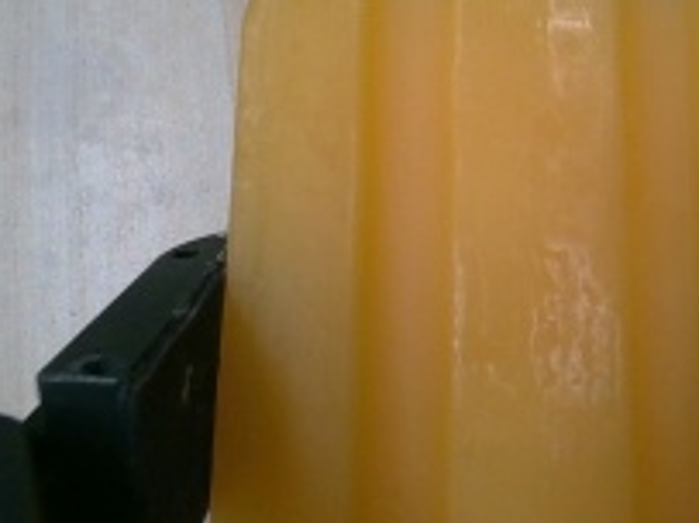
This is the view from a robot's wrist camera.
(1) What depth does the camera see the surface at (225, 376) at in m? A rough figure will do.
Solution: 0.08
(2) distance camera the surface at (84, 80)
Give it in m. A rough figure will do.
Solution: 0.18
(3) How far away from the viewer does the surface at (676, 517) sit in m? A rough figure will do.
Solution: 0.07
